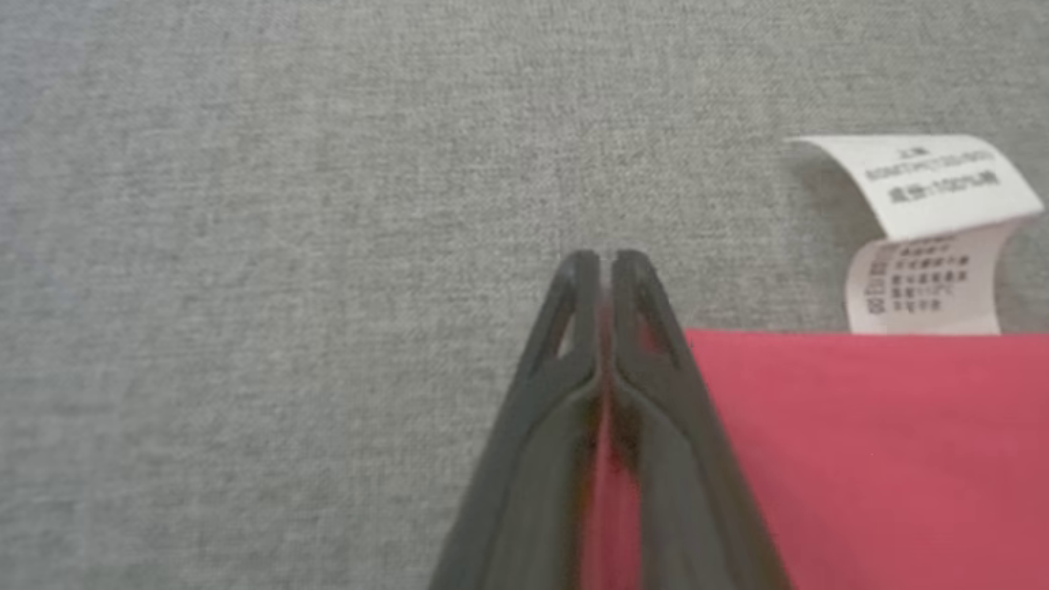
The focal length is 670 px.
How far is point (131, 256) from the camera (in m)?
0.105
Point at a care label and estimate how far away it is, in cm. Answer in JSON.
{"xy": [929, 239], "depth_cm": 10.9}
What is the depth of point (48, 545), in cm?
8.6
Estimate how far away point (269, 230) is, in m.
0.109
